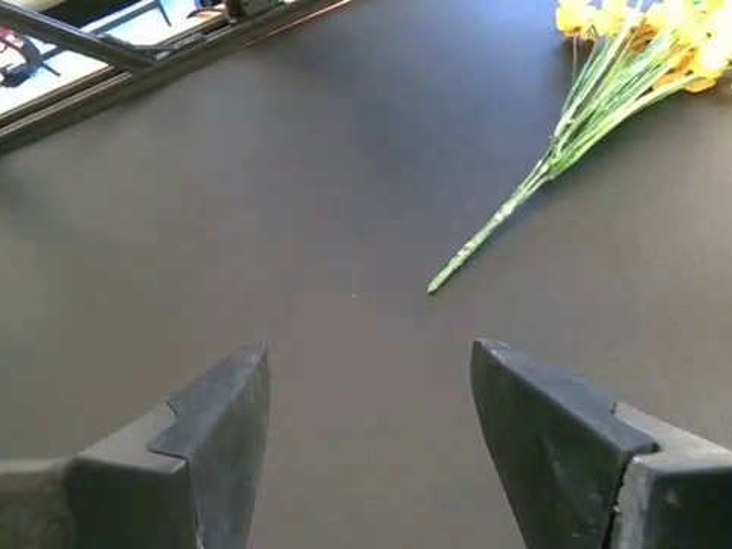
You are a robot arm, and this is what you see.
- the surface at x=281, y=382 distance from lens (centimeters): 25
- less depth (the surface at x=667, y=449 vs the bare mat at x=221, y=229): surface at x=667, y=449
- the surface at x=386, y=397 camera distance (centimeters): 23
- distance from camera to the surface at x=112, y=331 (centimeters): 30
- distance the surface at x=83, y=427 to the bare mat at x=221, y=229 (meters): 0.15
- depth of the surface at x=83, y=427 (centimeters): 26
